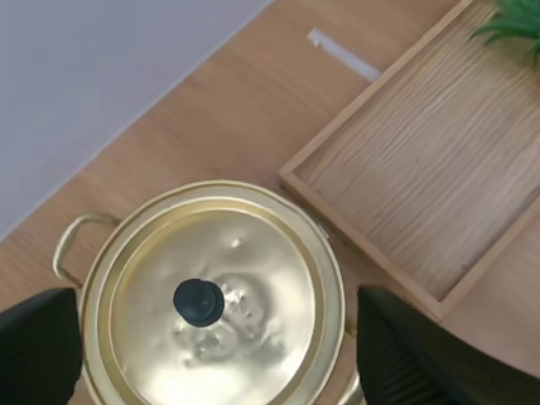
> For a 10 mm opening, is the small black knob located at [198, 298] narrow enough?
no
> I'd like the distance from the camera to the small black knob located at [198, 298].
It's 27.9 cm away.
